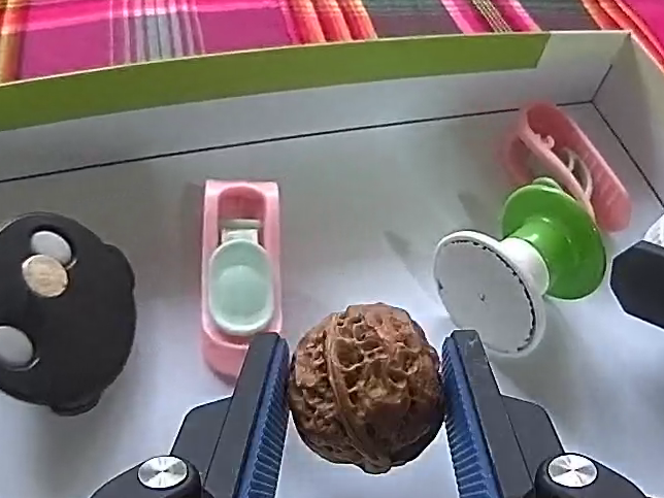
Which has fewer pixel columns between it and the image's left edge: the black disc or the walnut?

the black disc

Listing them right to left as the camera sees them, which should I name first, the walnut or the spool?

the spool

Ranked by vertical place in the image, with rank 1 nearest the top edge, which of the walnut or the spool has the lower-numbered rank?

the spool

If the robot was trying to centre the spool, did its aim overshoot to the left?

yes

